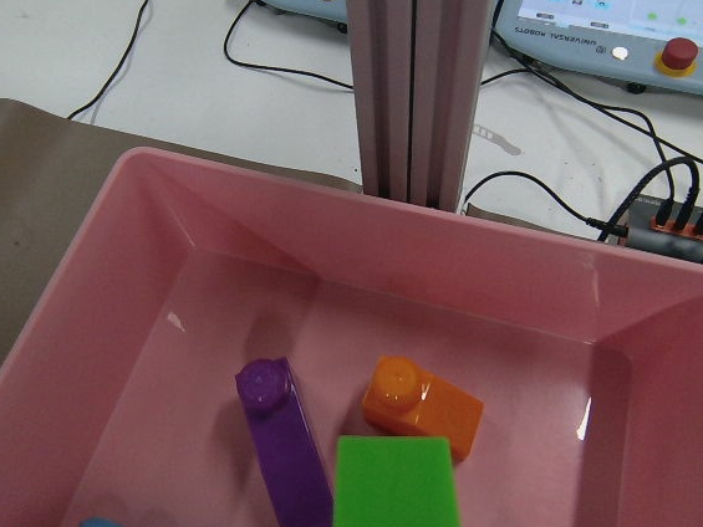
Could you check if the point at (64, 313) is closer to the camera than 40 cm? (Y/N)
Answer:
Y
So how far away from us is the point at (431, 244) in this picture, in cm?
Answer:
around 31.7 cm
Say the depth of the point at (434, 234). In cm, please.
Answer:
around 30.8 cm
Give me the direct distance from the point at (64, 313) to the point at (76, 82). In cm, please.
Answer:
around 44.9 cm
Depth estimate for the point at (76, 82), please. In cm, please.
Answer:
around 64.9 cm
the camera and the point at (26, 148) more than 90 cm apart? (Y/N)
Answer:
N
